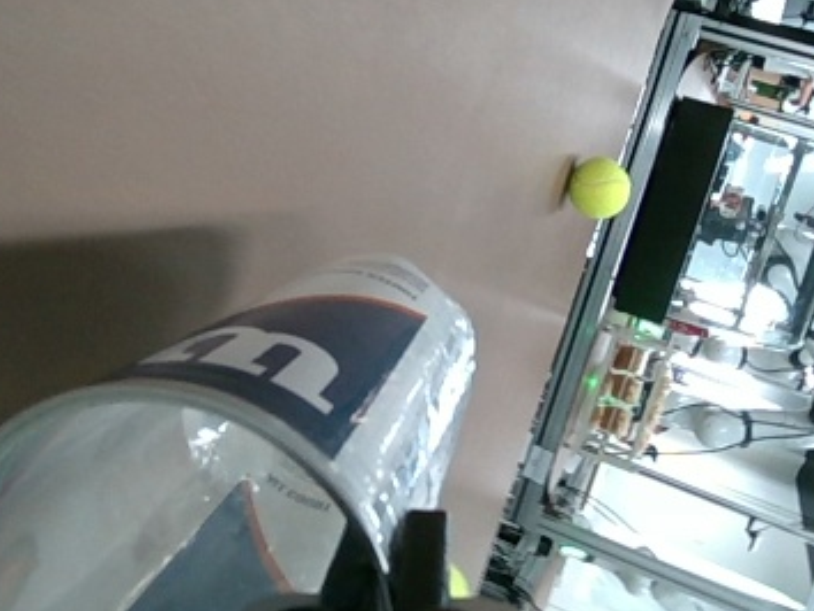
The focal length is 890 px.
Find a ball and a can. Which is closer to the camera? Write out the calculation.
Ball: pixel (599, 189), depth ≈ 97.7 cm
Can: pixel (180, 490), depth ≈ 21.8 cm
Comparison: 21.8 < 97.7
Closer to the camera: can
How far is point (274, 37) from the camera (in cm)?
30.8
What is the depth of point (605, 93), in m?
1.023
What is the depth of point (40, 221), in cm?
22.7
